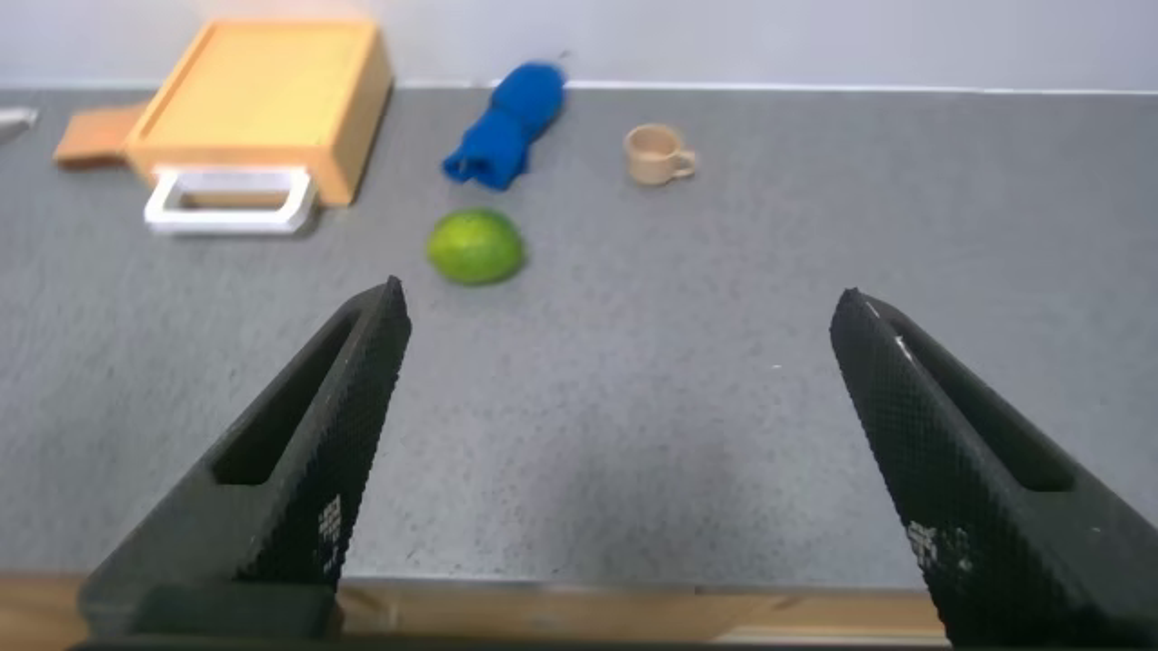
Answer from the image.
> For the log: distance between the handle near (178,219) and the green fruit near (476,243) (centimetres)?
It's about 28.5 cm.
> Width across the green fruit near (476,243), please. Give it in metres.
Maybe 0.081 m.
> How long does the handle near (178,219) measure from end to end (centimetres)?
15.4 cm, roughly.
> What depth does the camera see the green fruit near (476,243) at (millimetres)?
About 499 mm from the camera.
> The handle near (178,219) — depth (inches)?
Depth: 21.1 in.
